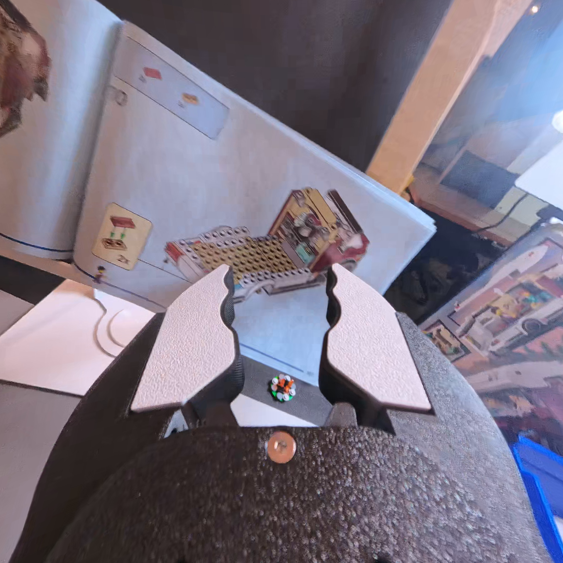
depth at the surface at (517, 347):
26.8 cm
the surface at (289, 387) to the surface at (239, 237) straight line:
22.8 cm
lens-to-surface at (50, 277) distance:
30.5 cm
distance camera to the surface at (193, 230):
13.2 cm
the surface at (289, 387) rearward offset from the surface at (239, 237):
16.2 cm
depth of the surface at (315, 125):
12.1 cm
